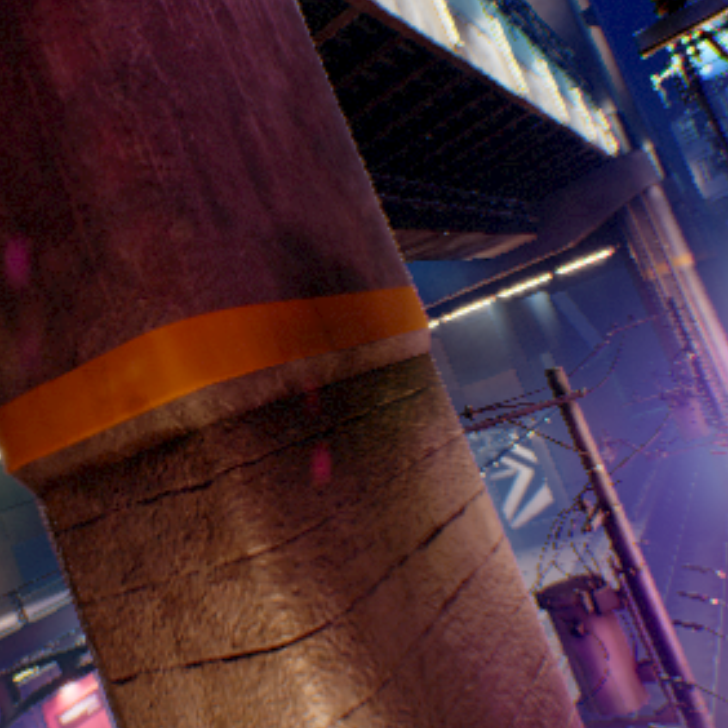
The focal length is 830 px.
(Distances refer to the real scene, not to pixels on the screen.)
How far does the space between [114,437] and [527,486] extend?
140ft

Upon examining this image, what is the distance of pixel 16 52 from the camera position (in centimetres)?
367

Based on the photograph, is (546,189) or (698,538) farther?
(698,538)

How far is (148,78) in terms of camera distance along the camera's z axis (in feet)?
12.9

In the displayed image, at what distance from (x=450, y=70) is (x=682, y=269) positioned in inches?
770

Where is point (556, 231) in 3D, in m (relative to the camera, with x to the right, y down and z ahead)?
(6.95, -5.04, 33.90)

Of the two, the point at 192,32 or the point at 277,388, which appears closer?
the point at 277,388

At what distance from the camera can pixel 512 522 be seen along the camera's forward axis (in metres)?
45.6

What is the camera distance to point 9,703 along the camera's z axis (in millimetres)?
20809

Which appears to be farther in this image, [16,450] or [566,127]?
[566,127]

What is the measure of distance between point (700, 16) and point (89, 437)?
10.4 feet

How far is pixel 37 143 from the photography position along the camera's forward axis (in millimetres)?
3691

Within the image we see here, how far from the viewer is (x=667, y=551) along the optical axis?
42.1 meters

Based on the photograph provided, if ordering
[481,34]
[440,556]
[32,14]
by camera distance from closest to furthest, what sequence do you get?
[32,14] < [440,556] < [481,34]

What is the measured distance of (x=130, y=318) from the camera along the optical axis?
3.61m

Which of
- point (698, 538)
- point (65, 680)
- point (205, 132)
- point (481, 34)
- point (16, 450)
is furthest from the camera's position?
point (698, 538)

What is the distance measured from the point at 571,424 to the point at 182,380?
342 inches

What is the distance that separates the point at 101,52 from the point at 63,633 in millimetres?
28379

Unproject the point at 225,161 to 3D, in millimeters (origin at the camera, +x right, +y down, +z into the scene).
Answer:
(-747, -1070, 4329)

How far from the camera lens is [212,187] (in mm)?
4104

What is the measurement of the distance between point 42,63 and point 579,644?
33.7 ft

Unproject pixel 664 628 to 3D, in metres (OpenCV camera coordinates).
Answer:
(3.66, 3.37, 11.46)

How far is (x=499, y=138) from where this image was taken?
909 inches
